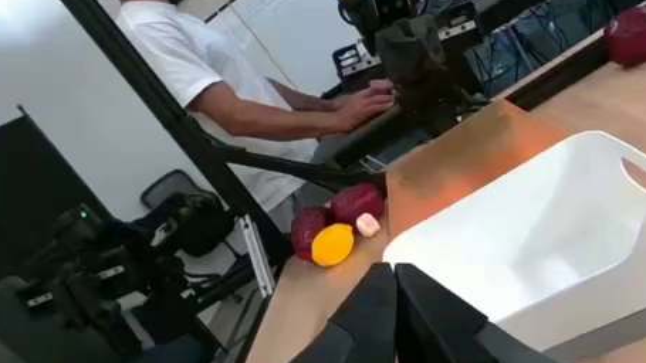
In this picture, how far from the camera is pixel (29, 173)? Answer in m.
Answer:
2.169 meters
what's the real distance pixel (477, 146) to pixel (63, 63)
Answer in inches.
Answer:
134.0 inches
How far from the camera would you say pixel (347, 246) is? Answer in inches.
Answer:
26.2 inches
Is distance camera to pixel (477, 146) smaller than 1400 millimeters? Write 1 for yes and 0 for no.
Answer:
1
